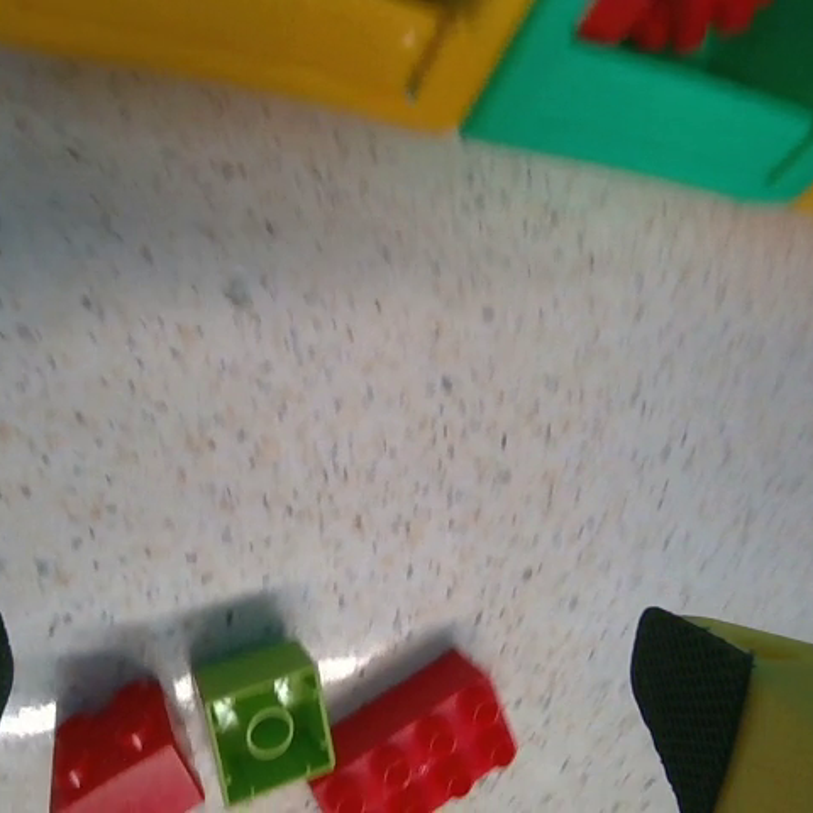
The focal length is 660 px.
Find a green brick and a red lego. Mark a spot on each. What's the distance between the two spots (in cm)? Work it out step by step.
Green brick: pixel (263, 702), depth ≈ 17.5 cm
Red lego: pixel (119, 763), depth ≈ 15.8 cm
Difference across the image ≈ 3.4 cm
Depth difference = 17.5 − 15.8 = 1.7 cm
Total distance = √(difference across the image² + depth difference²) = √(3.4² + 1.7²) = 3.8 cm
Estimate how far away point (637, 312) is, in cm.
23.2
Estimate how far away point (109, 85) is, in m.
0.168
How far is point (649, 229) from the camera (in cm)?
23.0
